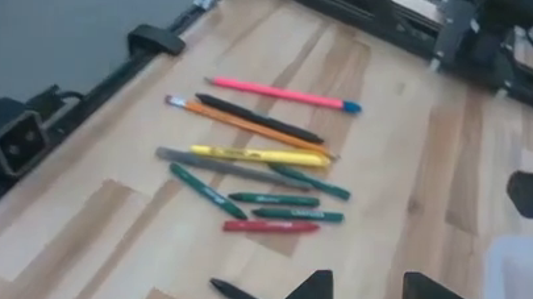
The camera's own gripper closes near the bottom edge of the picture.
Relative to the end effector, the pink pencil near <296, 96> falls on the left.
Measured against the claw, the yellow pencil near <305, 158> lies left.
In the photo, the green pen near <177, 170> is found to the left of the gripper.
Along its own axes, the gripper should go toward the black pen near <212, 100> by 14 centimetres left and 1 centimetre up.
